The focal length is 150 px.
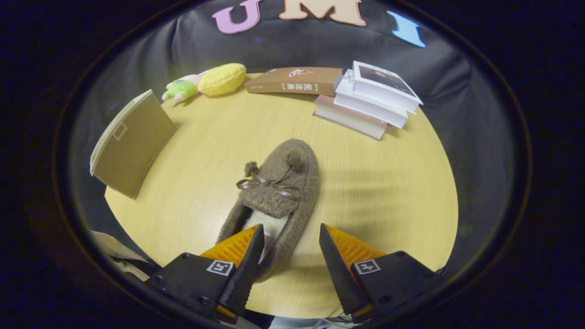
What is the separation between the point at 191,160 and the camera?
27.2 cm

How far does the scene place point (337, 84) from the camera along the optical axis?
28.8 cm

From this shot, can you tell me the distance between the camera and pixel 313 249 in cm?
18.3

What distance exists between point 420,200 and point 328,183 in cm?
18.7

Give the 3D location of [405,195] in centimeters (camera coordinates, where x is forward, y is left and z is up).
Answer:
(21.0, -19.2, -5.1)

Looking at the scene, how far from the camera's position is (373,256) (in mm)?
79

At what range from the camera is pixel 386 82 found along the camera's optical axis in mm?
235

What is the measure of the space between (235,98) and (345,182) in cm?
40.4

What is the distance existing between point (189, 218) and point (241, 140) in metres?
0.207

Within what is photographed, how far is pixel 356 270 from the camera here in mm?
62

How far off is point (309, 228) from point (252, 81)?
45.5cm

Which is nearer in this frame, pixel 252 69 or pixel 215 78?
pixel 215 78

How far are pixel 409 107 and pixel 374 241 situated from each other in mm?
300

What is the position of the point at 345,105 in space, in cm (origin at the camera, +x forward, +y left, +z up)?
(27.2, -10.2, 15.3)

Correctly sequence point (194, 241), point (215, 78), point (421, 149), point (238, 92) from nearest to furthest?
point (194, 241), point (421, 149), point (215, 78), point (238, 92)

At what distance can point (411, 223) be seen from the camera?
18.6 cm

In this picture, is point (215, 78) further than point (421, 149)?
Yes

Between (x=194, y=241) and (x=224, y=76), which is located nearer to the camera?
(x=194, y=241)

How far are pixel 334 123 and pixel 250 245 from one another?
287mm

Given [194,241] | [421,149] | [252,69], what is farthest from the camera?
[252,69]

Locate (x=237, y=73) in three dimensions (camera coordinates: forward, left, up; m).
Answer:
(0.348, 0.183, 0.348)

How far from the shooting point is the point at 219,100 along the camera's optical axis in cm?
38.1

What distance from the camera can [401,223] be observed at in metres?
0.190
